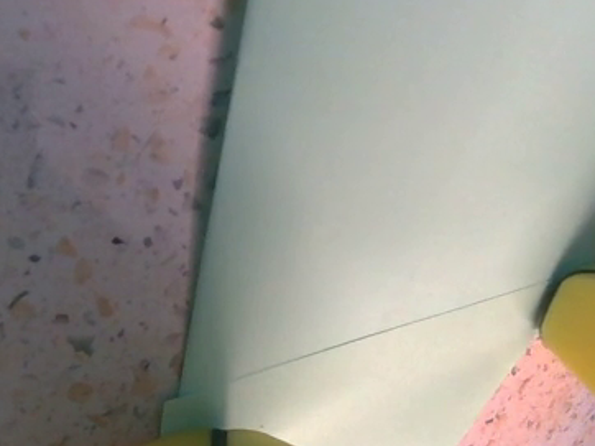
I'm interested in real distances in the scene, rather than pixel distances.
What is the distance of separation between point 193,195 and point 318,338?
3.4 cm

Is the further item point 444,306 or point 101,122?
point 444,306

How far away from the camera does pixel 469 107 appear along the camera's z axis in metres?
0.10

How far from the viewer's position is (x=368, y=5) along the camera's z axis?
79mm

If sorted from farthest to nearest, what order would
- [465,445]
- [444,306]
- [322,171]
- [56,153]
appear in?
[465,445] → [444,306] → [322,171] → [56,153]

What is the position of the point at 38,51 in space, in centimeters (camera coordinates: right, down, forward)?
(-2.4, -1.6, 5.8)

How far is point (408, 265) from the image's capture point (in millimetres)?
104

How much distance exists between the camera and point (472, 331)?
0.403 ft

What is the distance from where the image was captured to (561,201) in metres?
0.12

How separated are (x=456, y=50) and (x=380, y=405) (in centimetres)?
6.0

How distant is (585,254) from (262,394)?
7.9 cm

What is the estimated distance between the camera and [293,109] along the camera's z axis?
7.8 centimetres

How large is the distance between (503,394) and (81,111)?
0.11 meters

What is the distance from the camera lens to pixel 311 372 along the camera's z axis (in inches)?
3.92

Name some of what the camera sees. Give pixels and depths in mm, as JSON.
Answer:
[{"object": "paper", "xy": [424, 81], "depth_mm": 90}]

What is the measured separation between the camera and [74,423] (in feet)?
0.25

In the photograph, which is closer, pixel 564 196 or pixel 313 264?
pixel 313 264

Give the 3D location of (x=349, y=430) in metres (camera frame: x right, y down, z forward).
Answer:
(0.009, 0.036, 0.112)
